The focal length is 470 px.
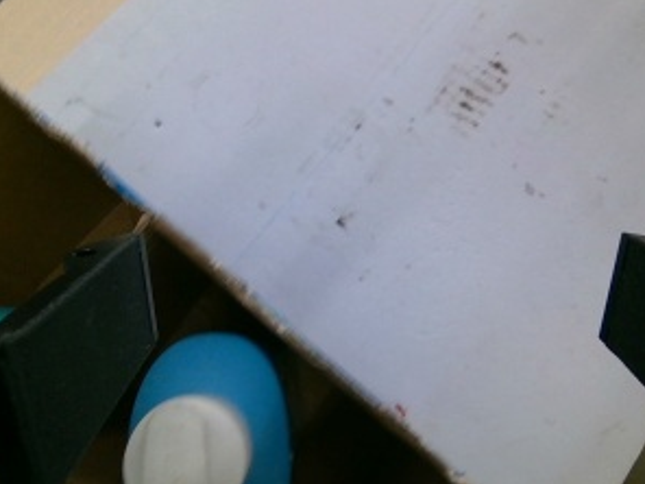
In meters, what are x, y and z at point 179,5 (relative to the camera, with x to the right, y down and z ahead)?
(-0.111, -0.185, 0.370)

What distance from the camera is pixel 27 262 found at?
0.291 m

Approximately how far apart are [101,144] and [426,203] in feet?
0.782

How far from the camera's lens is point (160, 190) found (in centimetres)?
33.8

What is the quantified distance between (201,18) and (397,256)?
9.37 inches

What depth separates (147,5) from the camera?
1.212 feet

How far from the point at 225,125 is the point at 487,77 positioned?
20.5 centimetres

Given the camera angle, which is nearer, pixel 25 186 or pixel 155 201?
pixel 25 186

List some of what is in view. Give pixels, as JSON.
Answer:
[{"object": "bottle", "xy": [210, 404]}]

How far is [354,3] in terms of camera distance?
0.375m

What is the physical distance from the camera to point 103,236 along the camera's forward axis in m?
0.328

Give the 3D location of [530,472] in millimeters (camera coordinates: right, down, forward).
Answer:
(136, 151, 304)

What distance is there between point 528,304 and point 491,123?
0.454 feet

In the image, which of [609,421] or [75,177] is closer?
[75,177]

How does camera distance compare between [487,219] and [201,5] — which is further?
[201,5]

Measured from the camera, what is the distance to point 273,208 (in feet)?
1.108

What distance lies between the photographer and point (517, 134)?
1.167ft

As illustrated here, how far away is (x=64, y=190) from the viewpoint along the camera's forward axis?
28.0cm
